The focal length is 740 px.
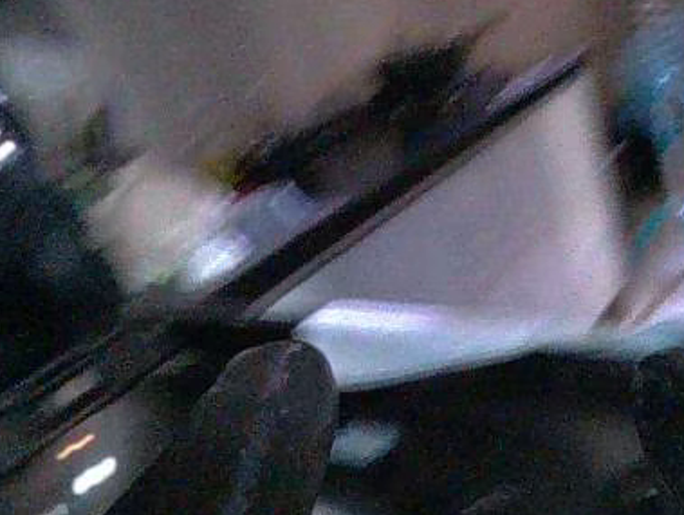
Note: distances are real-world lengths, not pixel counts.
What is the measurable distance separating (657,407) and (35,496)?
0.418 metres

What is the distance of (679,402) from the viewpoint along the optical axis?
8.6 cm

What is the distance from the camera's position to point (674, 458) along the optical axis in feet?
0.286

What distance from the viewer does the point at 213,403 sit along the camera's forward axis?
81mm

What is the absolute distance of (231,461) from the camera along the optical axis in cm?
7.1

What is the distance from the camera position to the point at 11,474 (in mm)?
426

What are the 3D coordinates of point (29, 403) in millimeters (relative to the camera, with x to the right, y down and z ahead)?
(-179, 85, 437)

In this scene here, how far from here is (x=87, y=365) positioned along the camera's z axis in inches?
18.12

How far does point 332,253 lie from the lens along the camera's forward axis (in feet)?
3.078

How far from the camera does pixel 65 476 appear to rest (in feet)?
1.452

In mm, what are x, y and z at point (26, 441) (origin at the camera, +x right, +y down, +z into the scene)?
(-180, 106, 433)

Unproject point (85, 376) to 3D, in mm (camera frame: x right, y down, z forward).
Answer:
(-155, 73, 459)

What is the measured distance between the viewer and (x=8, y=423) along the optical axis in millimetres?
429
